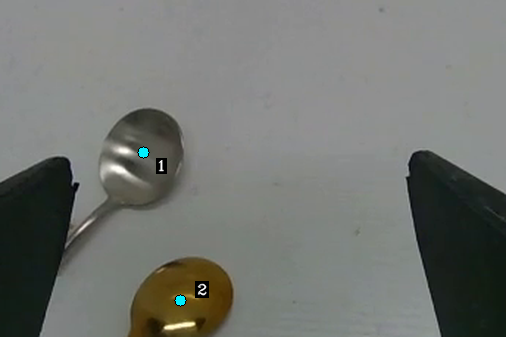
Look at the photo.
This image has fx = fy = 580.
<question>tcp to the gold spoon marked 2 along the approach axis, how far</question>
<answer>14 millimetres.</answer>
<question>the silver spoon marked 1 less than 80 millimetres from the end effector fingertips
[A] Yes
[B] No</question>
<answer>[B]</answer>
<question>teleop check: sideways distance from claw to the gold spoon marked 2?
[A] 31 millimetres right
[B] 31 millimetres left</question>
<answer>[B]</answer>
